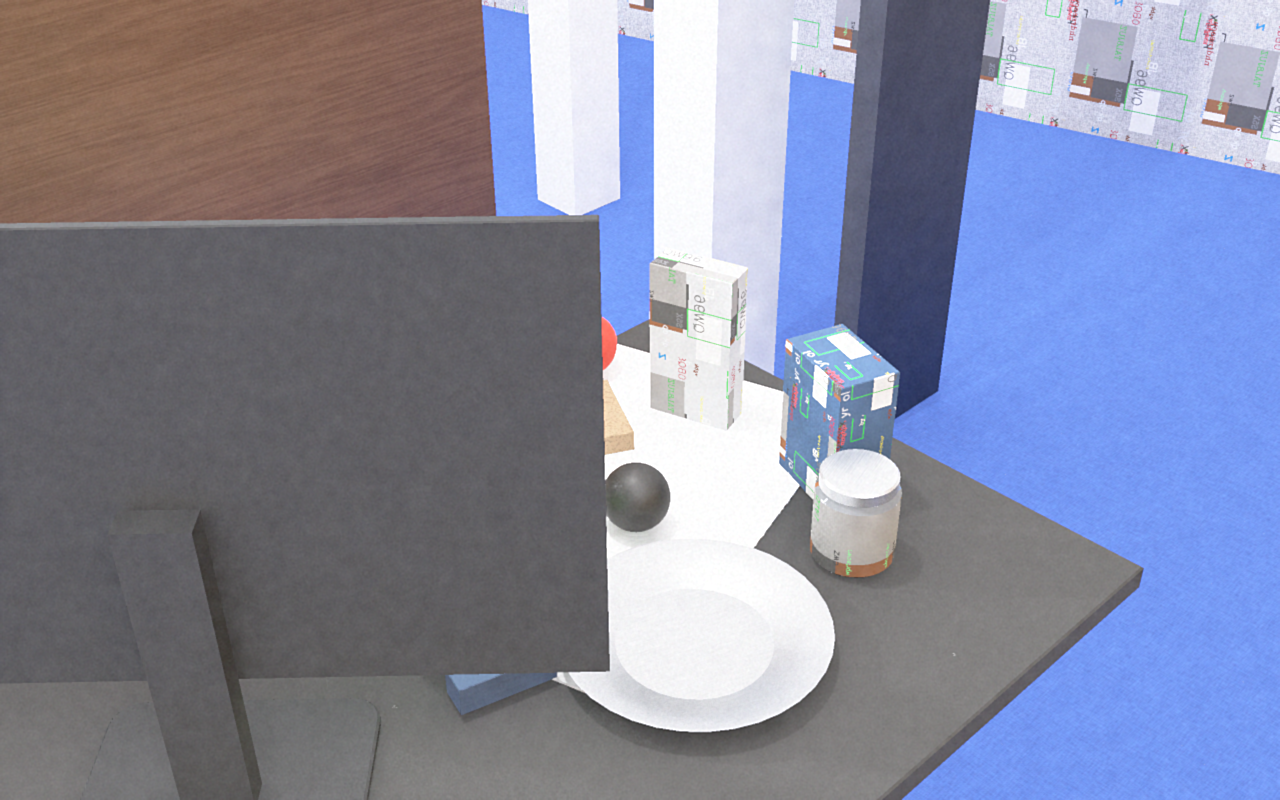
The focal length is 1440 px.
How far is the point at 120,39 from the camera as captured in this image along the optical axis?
1.443 meters

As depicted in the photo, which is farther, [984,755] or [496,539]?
[984,755]

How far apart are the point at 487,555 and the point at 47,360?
0.310 metres

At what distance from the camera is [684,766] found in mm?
1137

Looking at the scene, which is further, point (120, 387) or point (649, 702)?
point (649, 702)

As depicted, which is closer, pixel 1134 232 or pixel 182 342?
pixel 182 342

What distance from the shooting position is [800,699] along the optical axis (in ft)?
3.821

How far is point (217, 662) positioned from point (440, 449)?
0.233 metres

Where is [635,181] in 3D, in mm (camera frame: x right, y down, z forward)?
(-12, -572, 3764)

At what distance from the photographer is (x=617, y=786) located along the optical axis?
112.1 cm

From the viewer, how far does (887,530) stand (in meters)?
1.294

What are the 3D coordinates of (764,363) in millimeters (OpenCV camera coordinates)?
(240, -70, 2773)

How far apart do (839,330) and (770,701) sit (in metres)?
0.393

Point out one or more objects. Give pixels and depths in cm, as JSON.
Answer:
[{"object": "jar", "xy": [855, 513], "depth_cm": 127.5}, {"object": "box", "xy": [833, 401], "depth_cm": 132.6}]

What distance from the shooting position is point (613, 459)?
1.471 m

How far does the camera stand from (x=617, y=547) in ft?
4.448

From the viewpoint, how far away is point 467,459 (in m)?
0.945

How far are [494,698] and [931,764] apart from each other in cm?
35.9
